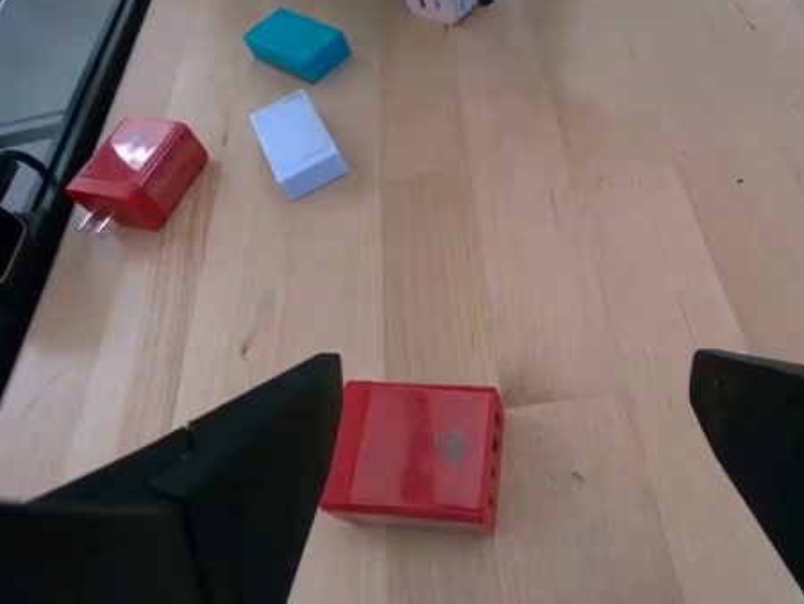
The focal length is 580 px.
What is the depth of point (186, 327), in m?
0.272
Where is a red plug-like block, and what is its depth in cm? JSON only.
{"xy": [418, 456], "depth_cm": 19.0}
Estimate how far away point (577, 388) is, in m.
0.221
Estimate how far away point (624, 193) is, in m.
0.267
